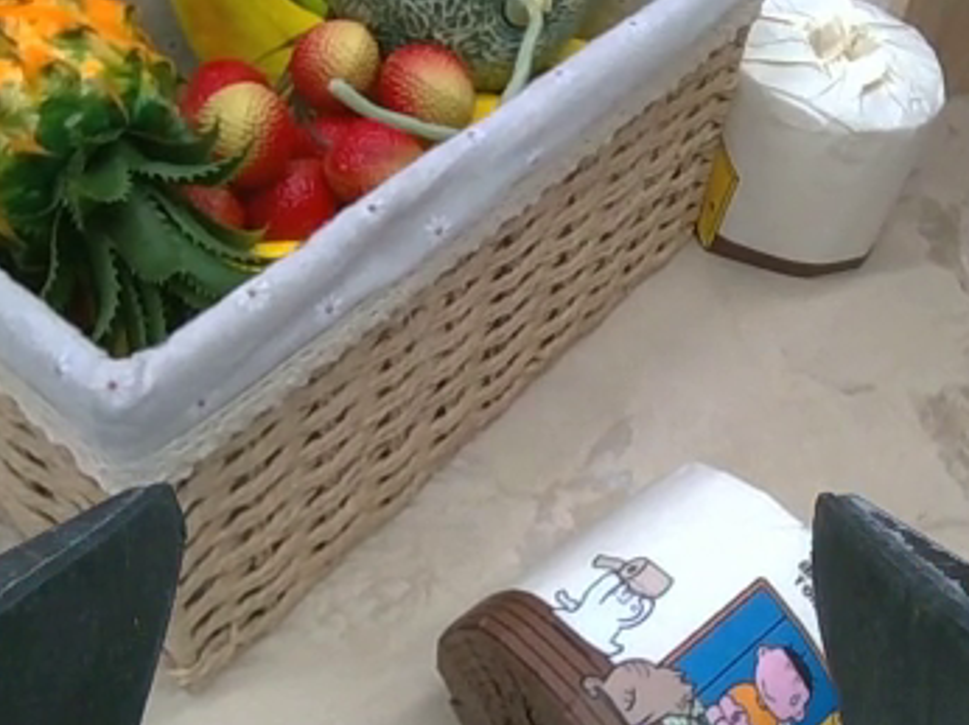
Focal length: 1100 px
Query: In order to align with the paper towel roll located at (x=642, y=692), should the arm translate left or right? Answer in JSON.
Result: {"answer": "right"}
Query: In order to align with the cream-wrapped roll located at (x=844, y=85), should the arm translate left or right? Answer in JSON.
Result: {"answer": "right"}
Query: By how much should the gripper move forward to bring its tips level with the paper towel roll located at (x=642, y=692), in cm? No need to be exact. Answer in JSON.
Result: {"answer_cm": 5}
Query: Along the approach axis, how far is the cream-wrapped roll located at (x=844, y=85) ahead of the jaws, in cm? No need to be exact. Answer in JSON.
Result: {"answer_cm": 35}
